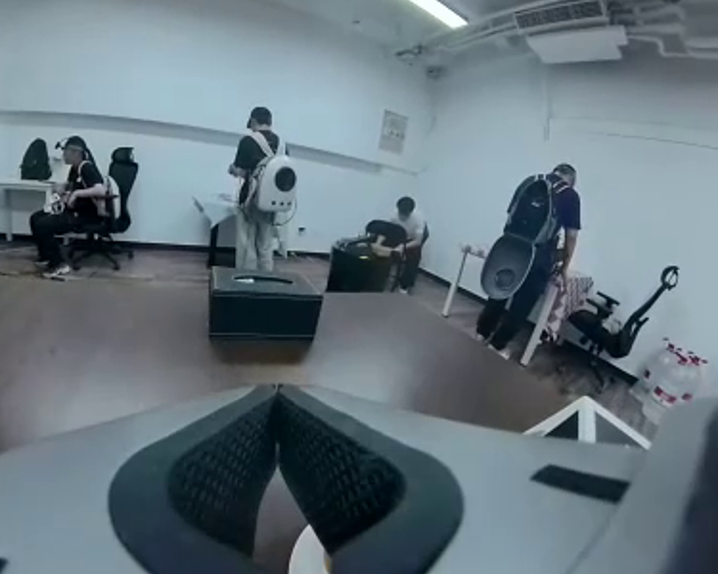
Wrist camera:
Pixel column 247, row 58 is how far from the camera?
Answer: Roughly 2697 mm from the viewpoint.
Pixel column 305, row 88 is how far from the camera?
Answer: Roughly 3261 mm from the viewpoint.
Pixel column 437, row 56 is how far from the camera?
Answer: Roughly 3834 mm from the viewpoint.
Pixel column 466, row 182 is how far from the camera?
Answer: Roughly 4207 mm from the viewpoint.
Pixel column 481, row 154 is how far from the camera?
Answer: Roughly 3948 mm from the viewpoint.
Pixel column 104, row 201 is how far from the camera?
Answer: Roughly 1989 mm from the viewpoint.
